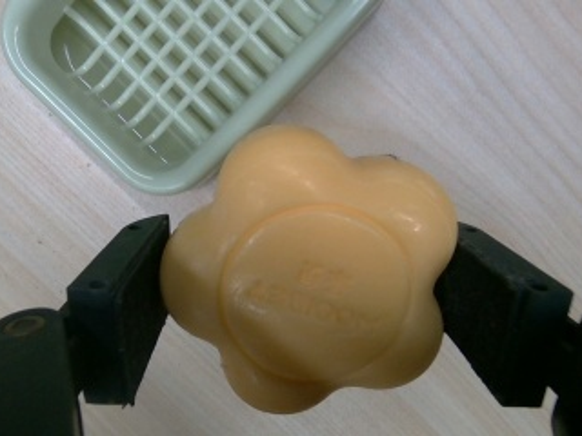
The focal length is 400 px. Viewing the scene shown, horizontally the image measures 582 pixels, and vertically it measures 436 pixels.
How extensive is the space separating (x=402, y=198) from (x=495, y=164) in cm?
11.0

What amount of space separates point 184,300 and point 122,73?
10.1cm

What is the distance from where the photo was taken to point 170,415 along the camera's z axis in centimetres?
19.2

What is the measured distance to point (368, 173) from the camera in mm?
78

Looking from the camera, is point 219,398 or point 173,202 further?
point 219,398

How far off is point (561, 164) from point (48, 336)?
18.9 cm

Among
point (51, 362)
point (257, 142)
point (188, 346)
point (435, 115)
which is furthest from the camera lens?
point (188, 346)

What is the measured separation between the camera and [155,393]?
18.9 centimetres

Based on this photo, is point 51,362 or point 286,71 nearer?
point 51,362

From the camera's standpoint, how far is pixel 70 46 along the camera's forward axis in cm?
13.7

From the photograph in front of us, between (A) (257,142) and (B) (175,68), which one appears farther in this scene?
(B) (175,68)

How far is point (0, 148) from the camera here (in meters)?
0.159

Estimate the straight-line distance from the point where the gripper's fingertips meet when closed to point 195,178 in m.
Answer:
0.044

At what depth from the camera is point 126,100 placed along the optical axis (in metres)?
0.142

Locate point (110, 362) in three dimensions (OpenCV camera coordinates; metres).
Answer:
(-0.032, 0.026, 0.067)

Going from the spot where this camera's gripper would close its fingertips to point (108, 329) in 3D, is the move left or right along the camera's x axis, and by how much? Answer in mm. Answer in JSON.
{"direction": "left", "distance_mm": 32}

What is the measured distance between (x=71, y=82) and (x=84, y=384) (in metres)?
0.108

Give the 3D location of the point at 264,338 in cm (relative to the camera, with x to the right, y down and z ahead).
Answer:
(-0.5, 2.4, 7.7)

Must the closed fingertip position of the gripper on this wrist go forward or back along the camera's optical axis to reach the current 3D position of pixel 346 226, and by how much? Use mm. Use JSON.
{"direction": "back", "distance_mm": 40}

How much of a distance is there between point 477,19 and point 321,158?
124 mm

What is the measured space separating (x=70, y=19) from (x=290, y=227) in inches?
4.83

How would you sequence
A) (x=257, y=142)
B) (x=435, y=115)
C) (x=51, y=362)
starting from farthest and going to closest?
(x=435, y=115), (x=257, y=142), (x=51, y=362)

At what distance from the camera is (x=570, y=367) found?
6.8 cm

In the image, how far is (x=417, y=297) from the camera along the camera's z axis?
0.264 ft

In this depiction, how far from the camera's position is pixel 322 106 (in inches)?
6.32

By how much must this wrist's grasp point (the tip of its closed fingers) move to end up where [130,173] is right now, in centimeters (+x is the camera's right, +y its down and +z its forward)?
(-5.4, -2.1, 1.6)

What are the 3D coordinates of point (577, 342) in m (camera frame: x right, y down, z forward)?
(0.047, 0.020, 0.068)
